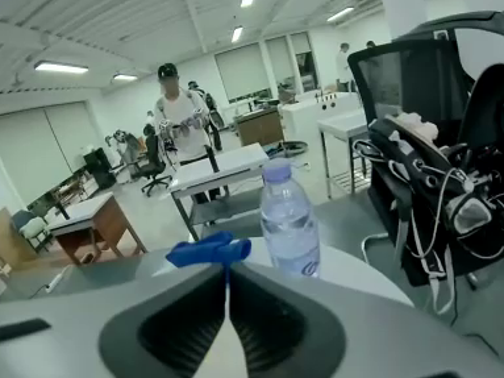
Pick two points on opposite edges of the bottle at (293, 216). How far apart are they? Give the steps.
Real span ~ 5.9 cm
Edges: (261, 220), (312, 215)
Apparent span = sqrt((312 - 261)**2 + (220 - 215)**2) = 51 px
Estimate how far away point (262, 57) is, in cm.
475.3
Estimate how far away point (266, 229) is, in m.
0.231
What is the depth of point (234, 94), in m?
5.086
